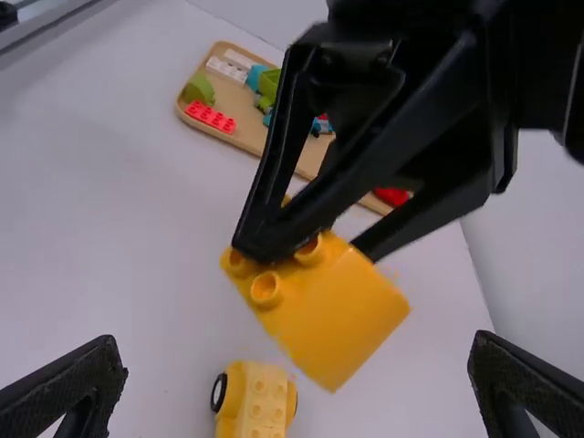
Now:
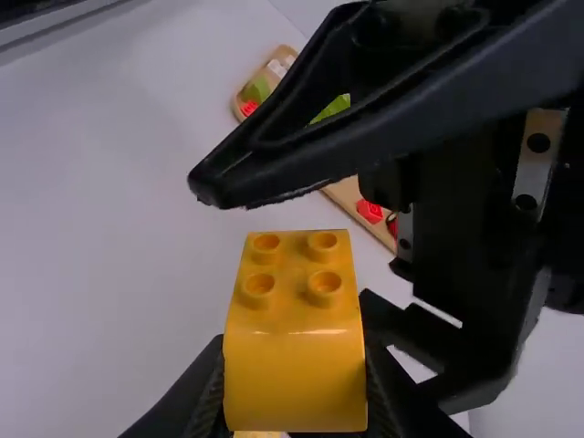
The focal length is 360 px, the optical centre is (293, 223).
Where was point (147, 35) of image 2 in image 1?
[70, 62]
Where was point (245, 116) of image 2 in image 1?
[190, 117]
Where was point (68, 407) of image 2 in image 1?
out of view
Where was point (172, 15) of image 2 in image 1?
[95, 39]
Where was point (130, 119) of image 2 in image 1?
[66, 146]
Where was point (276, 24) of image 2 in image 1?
[209, 23]
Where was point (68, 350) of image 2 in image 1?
hidden
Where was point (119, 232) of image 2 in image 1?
[74, 258]
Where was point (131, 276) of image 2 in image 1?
[96, 300]
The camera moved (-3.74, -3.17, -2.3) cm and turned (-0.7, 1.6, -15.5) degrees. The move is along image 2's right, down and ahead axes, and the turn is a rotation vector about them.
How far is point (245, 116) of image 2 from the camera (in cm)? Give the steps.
Same point in image 1: (190, 117)
Lens distortion: small
Corrected for the turn = (190, 117) rotated by (0.7, -1.6, 15.5) degrees = (212, 86)
Disparity in x = 212 − 245 = -33 px
Pixels from centre = 212 − 293 = -81 px
Depth = (focal length × move right − pixels from centre × move ahead) / disparity = (360 × (-3.74) − (-81) × (-2.3)) / (-33) = (-1346.4 − 186.3) / (-33) = -1532.7 / (-33) = 46.4 cm
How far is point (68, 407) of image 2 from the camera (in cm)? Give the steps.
Same point in image 1: out of view, so can't triangulate
Estimated depth ≈ 23.0 cm
